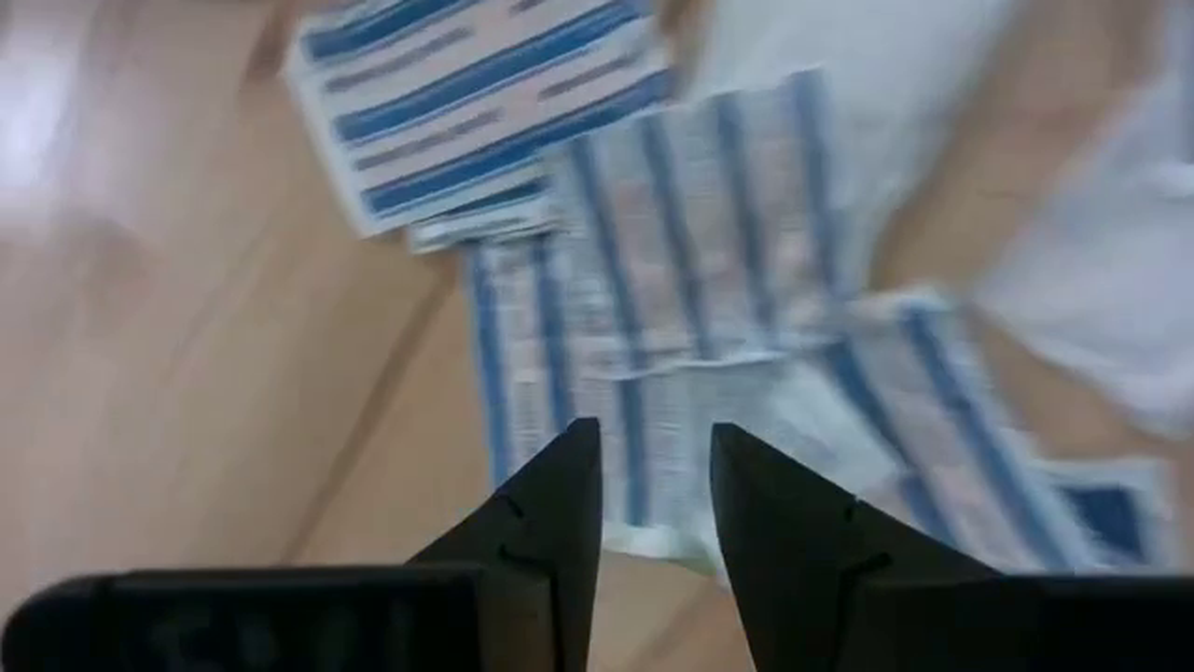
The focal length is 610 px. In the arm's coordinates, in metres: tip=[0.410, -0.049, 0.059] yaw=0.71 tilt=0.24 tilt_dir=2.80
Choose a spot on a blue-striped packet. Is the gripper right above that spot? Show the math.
Blue-striped packet: at (691, 189)
Going straight down, the gripper lands at: (663, 393)
Gap right in the image ~ 0.005 m
Gap up in the image ~ 0.049 m
Image right, in the arm's axes = (cos(yaw), sin(yaw)) = (cos(0.71), sin(0.71)) = (0.758, 0.652)
Image up, in the arm's axes = (-sin(yaw), cos(yaw)) = (-0.652, 0.758)
Move = gap right * image right + gap up * image up = 0.005 * (0.758, 0.652) + 0.049 * (-0.652, 0.758) = (-0.028, 0.040) m
Goal = tip + move = (0.410, -0.049) + (-0.028, 0.040) = (0.382, -0.009) m
Length of the move = sqrt((-0.028)**2 + 0.040**2) = 0.049 m
Lined up (within 0.02 m)? 0.049 >= 0.02, so no
